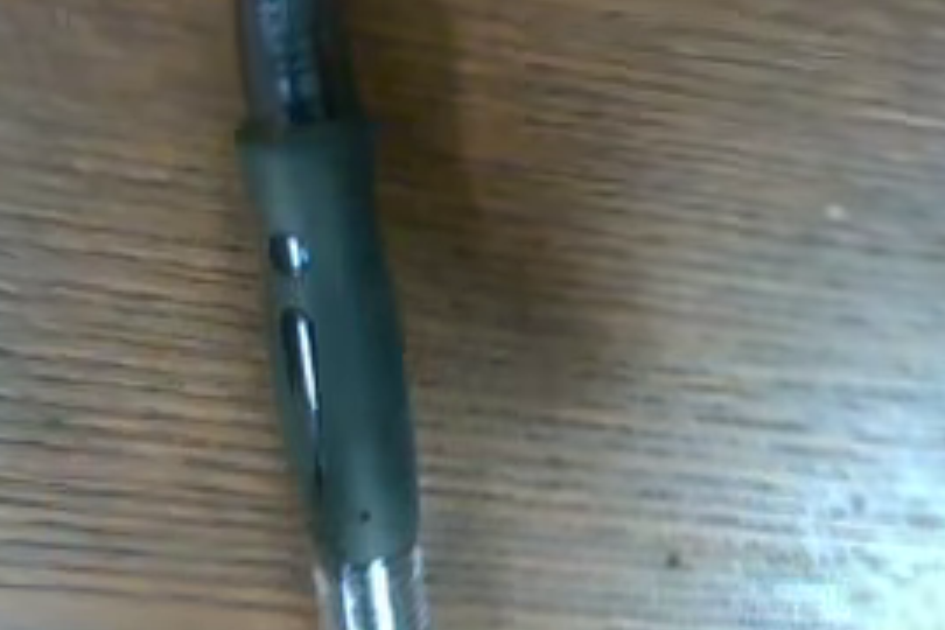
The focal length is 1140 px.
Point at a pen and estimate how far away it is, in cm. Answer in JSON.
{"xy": [313, 313], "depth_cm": 9.3}
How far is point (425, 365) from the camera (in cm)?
10.6
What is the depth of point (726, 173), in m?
0.101
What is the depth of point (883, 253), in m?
0.105
